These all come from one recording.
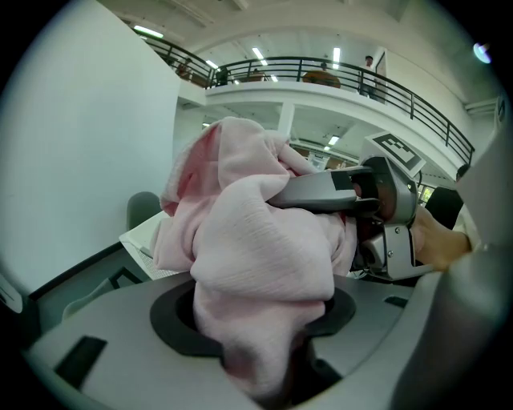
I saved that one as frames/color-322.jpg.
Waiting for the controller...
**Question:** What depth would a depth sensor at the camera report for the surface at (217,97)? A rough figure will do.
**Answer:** 2.6 m

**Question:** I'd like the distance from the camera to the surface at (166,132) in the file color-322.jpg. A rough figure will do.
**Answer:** 1.2 m

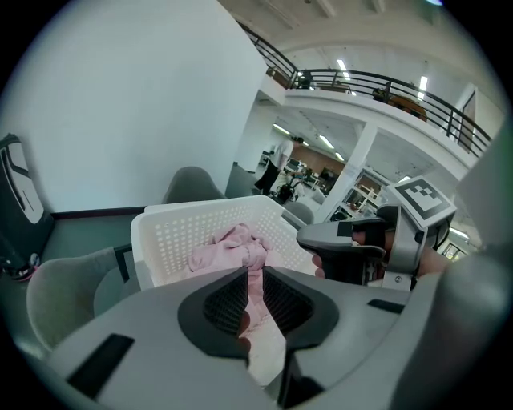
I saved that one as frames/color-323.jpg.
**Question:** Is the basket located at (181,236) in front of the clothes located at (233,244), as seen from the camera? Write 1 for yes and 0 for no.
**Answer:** 1

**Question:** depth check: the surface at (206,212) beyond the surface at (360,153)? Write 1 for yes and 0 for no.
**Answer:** 0

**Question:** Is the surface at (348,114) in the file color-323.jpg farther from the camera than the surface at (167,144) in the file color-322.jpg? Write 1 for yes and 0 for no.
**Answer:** 1

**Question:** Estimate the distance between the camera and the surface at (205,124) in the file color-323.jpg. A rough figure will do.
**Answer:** 1.1 m

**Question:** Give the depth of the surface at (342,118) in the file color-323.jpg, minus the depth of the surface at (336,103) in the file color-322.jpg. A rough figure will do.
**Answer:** 0.3 m

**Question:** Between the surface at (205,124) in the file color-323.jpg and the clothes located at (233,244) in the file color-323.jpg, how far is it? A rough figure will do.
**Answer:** 1.4 m

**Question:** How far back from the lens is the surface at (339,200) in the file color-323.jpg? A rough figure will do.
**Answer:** 2.2 m

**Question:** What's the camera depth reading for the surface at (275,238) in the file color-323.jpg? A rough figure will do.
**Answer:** 0.4 m

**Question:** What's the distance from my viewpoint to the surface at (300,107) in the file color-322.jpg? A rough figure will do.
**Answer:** 2.2 m

